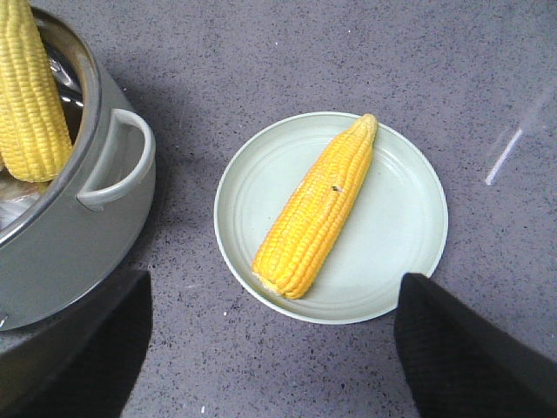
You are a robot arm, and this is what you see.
Prompt: Can the hand, opened 90 mm, get around the corn at (291, 256)?
Response: yes

Prompt: Please tell me the depth of the plate as seen from the camera.
Response: The camera is separated from the plate by 369 mm.

Prompt: Any idea how far the plate at (393, 235) is from the corn at (291, 256)?
Response: The actual distance between the plate at (393, 235) and the corn at (291, 256) is close to 99 mm.

